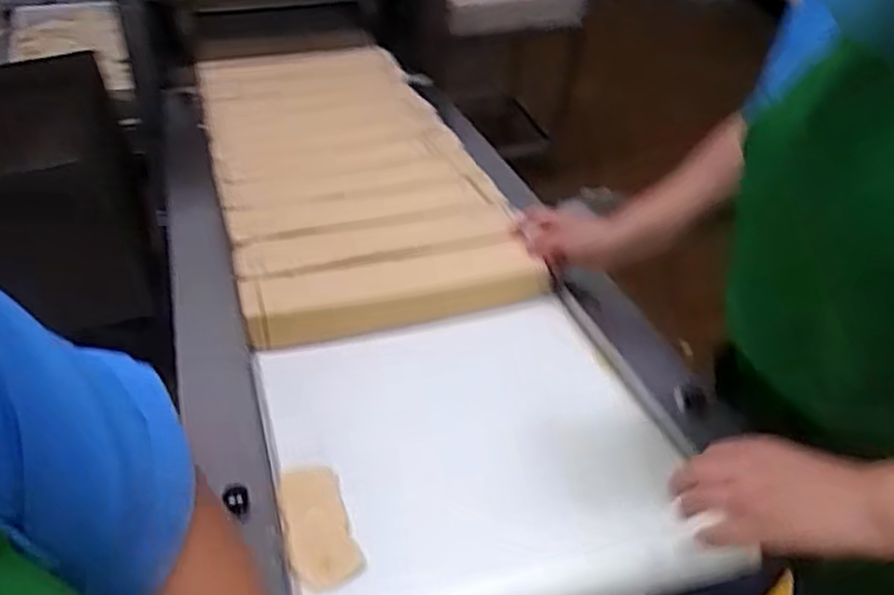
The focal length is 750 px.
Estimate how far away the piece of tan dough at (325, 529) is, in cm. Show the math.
Edge pixels: (295, 468), (335, 589)
True span ~ 11.3 cm
Span in the image = sqrt((335 - 295)**2 + (589 - 468)**2) = 127 px
Depth = focal length * true span / span in the image = 750 * 11.3 / 127 = 66.7 cm
